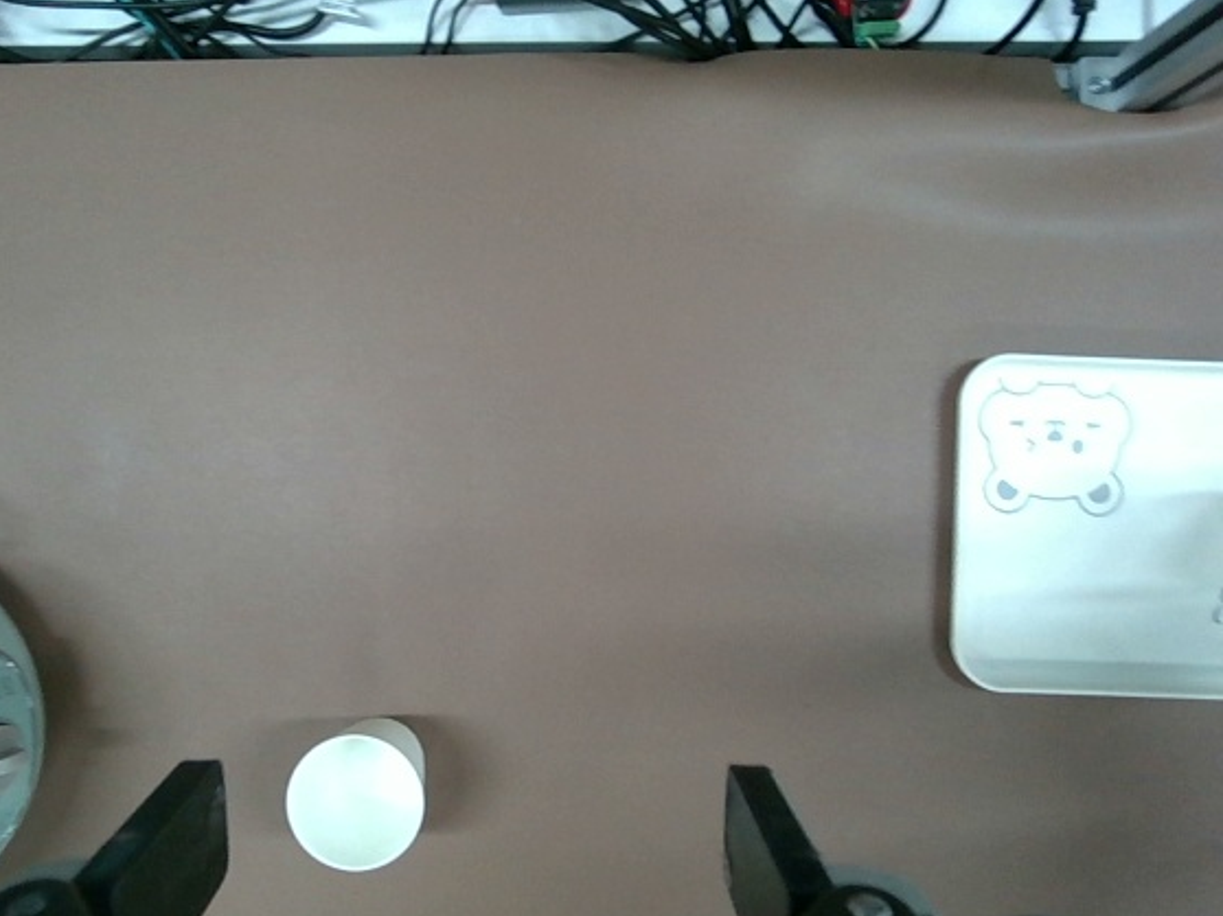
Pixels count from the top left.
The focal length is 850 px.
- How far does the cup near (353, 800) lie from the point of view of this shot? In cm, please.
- 48.1 cm
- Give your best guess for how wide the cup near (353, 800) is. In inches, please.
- 3.1 in
